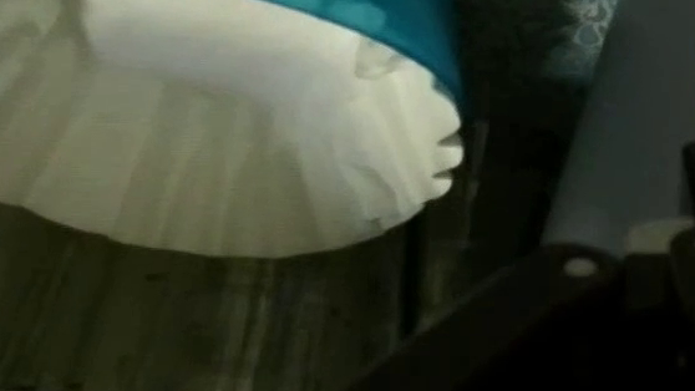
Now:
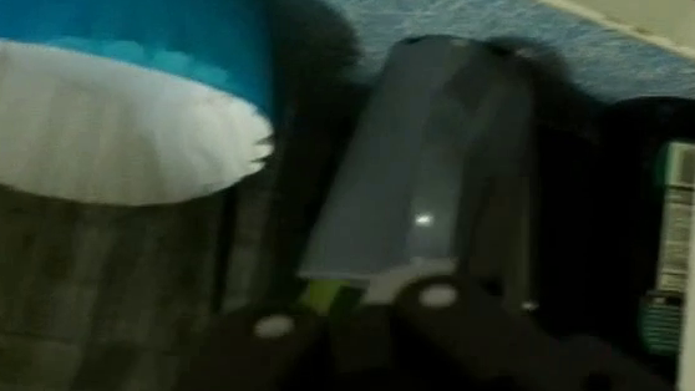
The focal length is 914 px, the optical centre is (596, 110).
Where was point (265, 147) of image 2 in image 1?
[454, 151]
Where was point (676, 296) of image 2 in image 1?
out of view
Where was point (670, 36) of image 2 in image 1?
out of view
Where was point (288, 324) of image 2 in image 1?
on the gripper
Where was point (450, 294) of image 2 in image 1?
on the gripper
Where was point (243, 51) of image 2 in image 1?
out of view
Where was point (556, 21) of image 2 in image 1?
out of view
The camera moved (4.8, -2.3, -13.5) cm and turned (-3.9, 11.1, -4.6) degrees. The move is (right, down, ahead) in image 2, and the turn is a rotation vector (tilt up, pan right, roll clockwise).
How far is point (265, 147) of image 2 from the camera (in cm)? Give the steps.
Same point in image 1: (454, 151)
Lens distortion: small
With the camera's turn undone = (454, 151) rotated by (3.9, -11.1, 4.6) degrees = (264, 70)
Disparity in y = 70 - 147 = -77 px
Pixels from centre = 70 - 110 = -40 px
Depth = (focal length * move down - pixels from centre * move ahead) / disparity = (914 * (-2.3) - (-40) * (-13.5)) / (-77) = (-2102.2 - 540) / (-77) = -2642.2 / (-77) = 34.3 cm
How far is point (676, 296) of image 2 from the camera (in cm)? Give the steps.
Same point in image 1: out of view, so can't triangulate
Estimated depth ≈ 38.2 cm
